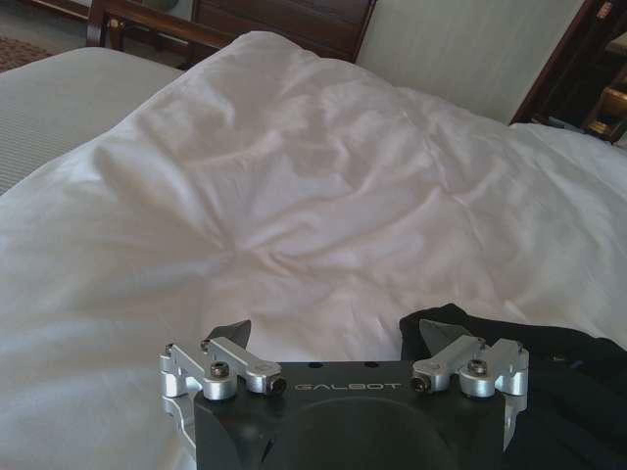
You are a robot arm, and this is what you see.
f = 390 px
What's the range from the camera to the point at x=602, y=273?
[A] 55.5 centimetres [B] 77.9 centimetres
[A] 55.5 centimetres
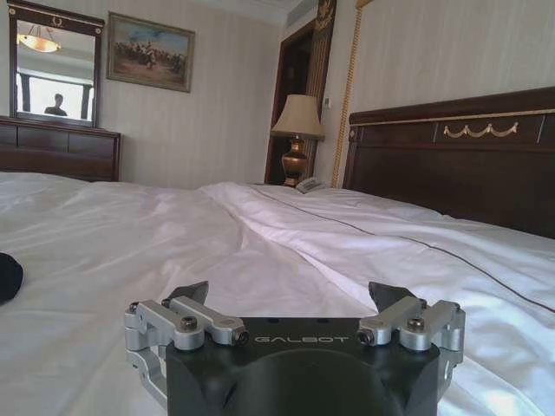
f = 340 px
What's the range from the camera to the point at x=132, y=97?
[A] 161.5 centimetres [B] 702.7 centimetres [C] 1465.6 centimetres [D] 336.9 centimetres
[D] 336.9 centimetres
